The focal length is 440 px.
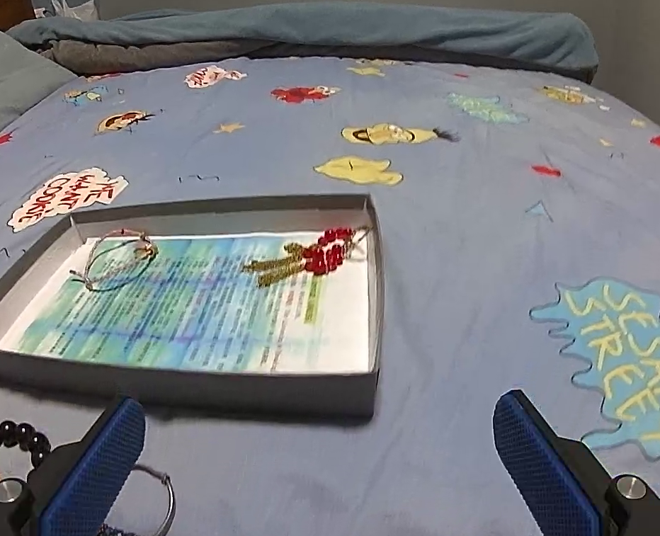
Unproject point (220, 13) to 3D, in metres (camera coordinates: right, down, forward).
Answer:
(-0.312, -0.747, 1.088)

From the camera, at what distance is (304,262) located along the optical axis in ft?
1.092

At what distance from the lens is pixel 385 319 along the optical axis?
10.97 inches

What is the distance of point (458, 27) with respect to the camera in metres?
1.009

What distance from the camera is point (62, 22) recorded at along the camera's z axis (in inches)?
42.26

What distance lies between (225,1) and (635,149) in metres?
2.140

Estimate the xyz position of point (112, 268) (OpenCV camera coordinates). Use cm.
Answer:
(-18.9, -0.1, 34.5)

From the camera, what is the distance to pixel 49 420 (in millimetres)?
213

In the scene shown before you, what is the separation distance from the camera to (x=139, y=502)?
0.175 metres

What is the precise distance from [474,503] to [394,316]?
13.6 centimetres

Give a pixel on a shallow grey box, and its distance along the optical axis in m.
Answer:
(179,385), 0.207 m

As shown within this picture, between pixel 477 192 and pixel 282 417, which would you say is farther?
pixel 477 192

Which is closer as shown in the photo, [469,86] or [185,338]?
[185,338]

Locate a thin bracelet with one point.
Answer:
(115, 261)

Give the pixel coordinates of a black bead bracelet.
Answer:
(6, 438)

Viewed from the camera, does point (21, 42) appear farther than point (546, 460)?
Yes

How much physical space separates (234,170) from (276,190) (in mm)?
83

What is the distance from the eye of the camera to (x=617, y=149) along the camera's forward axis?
0.555m

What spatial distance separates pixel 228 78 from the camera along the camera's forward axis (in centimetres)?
90.1

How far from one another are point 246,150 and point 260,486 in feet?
1.470
